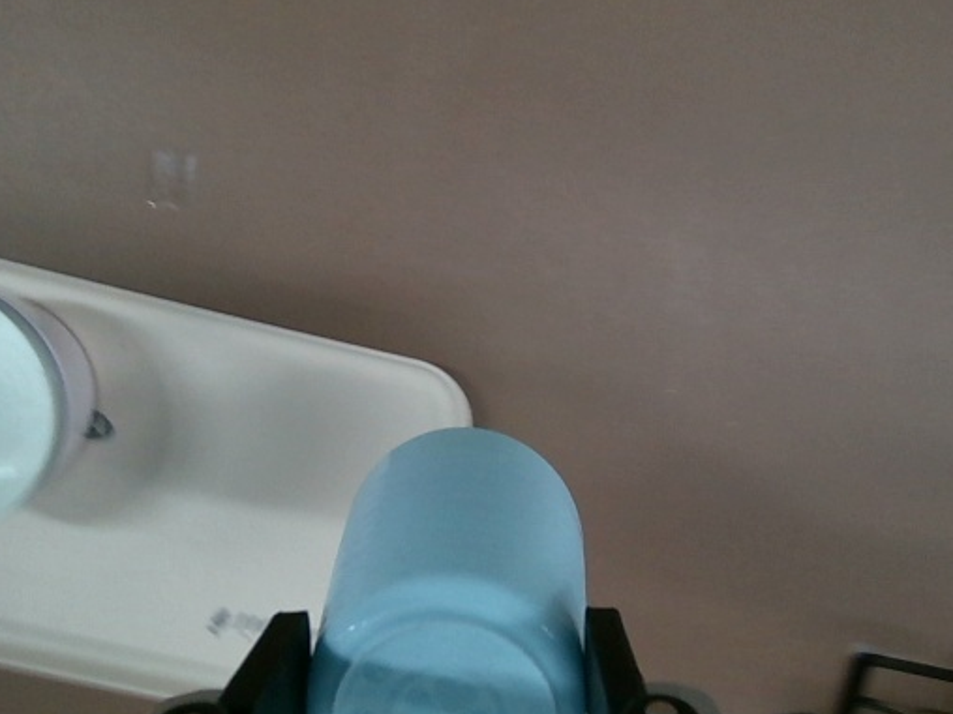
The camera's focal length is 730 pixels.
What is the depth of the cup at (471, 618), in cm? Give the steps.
Physical size ≈ 5.4 cm
Opposite edges: (323, 618), (582, 618)
Size in pixels = 582 - 323 = 259 px
Distance = focal length * physical size / size in pixels = 730 * 5.4 / 259 = 15.2 cm
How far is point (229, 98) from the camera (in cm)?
36.9
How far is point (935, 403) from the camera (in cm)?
40.1
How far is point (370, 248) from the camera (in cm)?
38.1
